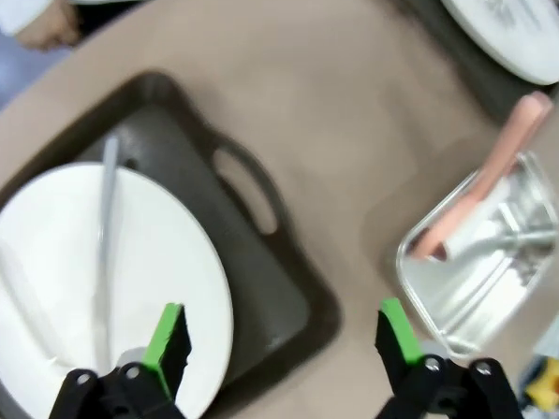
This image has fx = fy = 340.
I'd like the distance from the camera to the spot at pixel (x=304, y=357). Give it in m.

Around 0.261 meters.

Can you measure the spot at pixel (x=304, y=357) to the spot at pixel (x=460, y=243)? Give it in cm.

Around 16.3 centimeters.

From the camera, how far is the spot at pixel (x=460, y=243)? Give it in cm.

Around 26.2 centimeters.

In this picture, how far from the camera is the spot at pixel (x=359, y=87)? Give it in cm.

Around 31.8 centimeters.

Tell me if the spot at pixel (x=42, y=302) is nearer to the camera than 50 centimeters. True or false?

True.

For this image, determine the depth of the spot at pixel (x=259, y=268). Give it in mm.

Around 286 millimeters.

